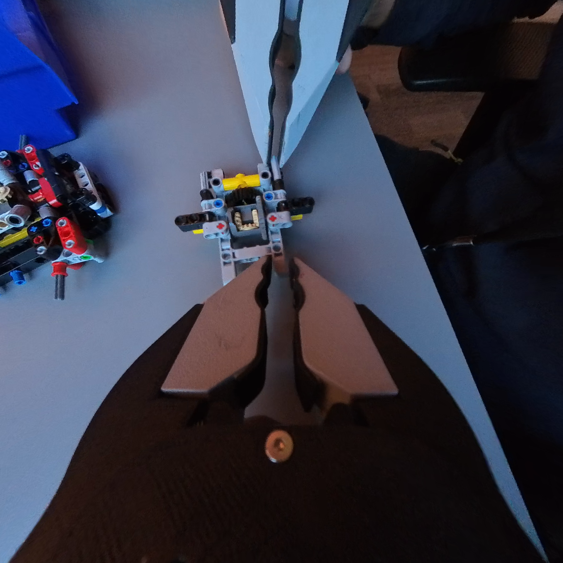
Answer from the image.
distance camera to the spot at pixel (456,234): 20.2 centimeters
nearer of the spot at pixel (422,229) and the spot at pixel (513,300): The spot at pixel (513,300)
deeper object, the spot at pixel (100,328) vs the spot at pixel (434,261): The spot at pixel (434,261)
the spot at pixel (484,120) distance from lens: 33.3 centimeters
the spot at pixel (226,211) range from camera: 15.1 centimeters
